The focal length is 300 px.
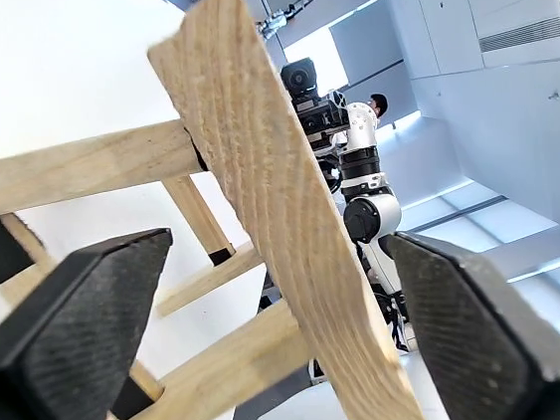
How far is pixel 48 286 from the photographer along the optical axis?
61 mm

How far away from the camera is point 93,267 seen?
2.54 inches

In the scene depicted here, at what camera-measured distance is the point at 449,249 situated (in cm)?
7.0

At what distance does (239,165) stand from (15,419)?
0.081 meters

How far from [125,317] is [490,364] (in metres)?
0.080

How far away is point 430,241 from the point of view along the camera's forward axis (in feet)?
0.258

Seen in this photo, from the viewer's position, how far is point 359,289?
109 millimetres

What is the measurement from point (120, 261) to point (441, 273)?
0.076 metres

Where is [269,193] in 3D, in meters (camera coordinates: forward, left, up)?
(0.105, 0.004, 0.006)

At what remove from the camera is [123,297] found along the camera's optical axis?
0.076 m

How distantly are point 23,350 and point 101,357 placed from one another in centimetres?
1.9

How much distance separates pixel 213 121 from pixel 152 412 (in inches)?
6.63

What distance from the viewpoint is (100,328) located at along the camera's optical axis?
68 mm

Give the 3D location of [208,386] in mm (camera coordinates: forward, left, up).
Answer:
(167, 40, -99)

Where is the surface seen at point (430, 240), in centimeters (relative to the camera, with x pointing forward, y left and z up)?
(8.0, -4.0, -0.8)

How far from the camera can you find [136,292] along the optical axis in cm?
8.2

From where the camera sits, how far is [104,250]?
0.230 feet
